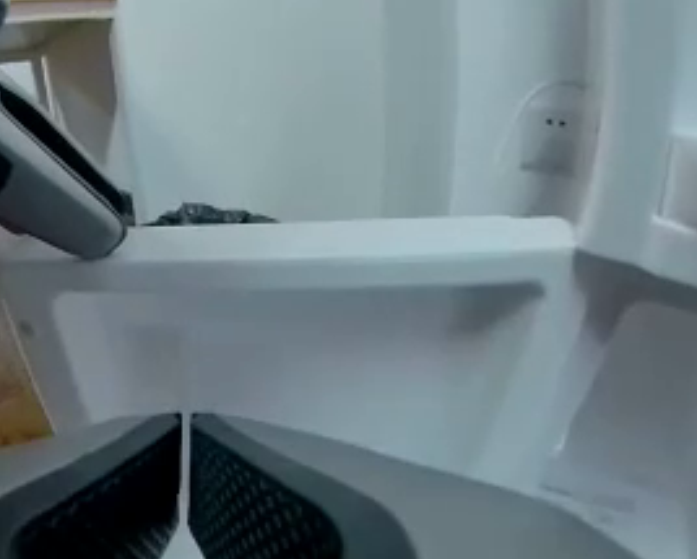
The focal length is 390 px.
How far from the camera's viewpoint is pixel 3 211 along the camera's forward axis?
3.93 inches

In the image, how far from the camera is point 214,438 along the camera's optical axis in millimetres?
88

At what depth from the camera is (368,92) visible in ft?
1.214

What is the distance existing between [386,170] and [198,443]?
0.351 meters

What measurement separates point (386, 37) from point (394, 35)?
0.42 inches

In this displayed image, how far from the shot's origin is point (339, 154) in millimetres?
414

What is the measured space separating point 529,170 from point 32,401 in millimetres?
827

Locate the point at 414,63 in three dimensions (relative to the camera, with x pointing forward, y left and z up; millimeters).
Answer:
(400, -83, 225)

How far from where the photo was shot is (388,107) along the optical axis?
0.371 metres

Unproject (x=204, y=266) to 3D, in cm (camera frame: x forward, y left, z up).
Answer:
(15.0, 5.7, 0.5)

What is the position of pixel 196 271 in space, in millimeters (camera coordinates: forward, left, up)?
(150, 60, 2)

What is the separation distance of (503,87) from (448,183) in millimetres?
158

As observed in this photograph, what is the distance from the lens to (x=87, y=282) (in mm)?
141

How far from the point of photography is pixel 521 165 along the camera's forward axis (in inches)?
21.33

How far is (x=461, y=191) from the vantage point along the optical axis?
0.607 m

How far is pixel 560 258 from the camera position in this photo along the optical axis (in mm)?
190
